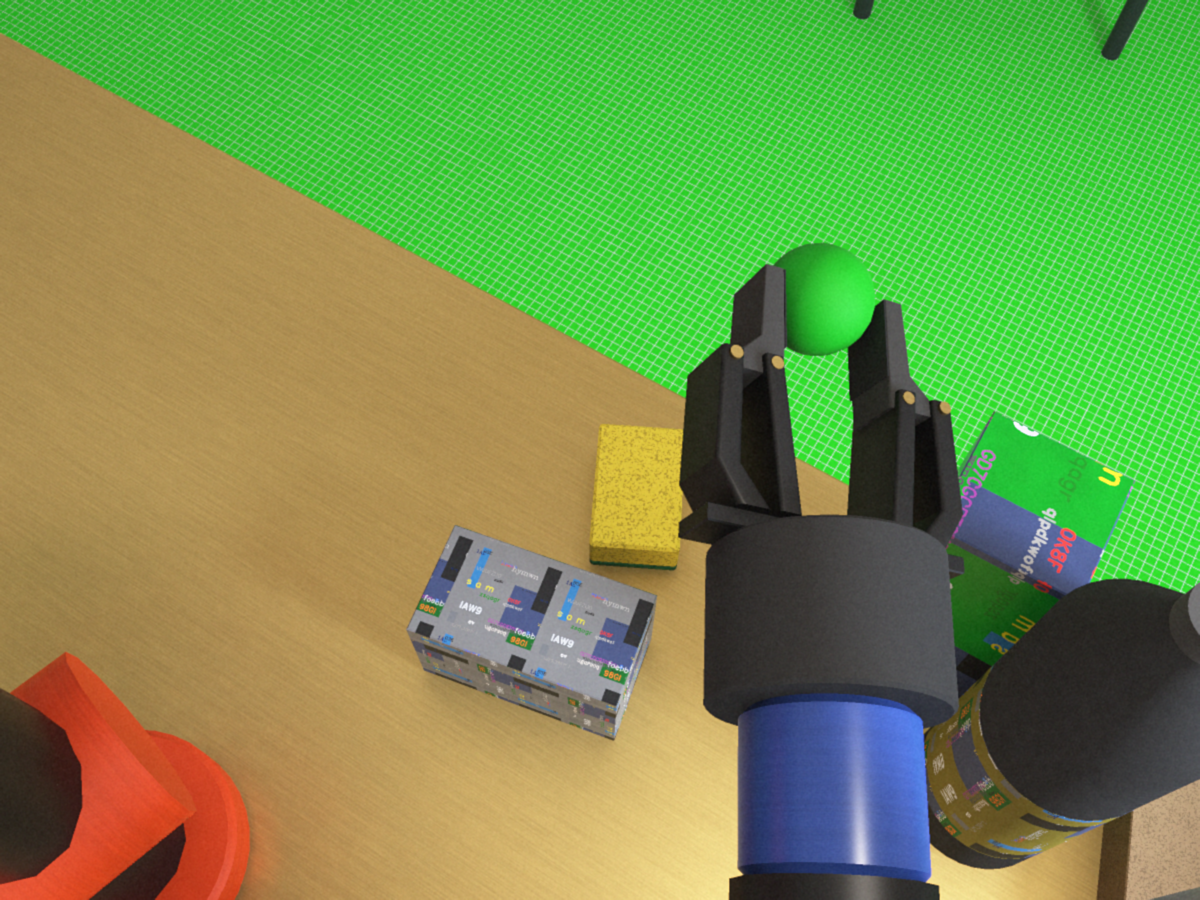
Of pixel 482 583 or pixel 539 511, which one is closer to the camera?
pixel 482 583

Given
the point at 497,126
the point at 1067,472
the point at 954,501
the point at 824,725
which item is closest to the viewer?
the point at 824,725

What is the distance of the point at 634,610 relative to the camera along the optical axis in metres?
0.665

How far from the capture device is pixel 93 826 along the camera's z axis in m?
0.521

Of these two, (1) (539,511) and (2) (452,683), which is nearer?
(2) (452,683)

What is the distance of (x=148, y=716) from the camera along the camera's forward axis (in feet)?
2.352

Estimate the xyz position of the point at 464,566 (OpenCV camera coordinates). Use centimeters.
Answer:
(-7.7, 6.6, 67.7)

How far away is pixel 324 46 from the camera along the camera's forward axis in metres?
1.810

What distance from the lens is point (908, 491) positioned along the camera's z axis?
0.386m

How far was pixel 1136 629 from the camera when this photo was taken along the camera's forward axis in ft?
1.491

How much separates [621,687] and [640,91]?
51.49 inches

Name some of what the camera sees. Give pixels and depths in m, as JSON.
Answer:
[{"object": "ball", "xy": [825, 298], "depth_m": 0.401}, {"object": "sponge", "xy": [636, 497], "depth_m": 0.747}]

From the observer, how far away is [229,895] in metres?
0.656

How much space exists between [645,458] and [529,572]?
12.7cm

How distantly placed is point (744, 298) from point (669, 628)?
37.1 centimetres

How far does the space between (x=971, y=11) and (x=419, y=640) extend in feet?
5.166

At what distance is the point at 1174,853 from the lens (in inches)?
25.33

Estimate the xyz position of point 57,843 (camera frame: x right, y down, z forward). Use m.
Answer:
(-0.230, 0.167, 0.505)
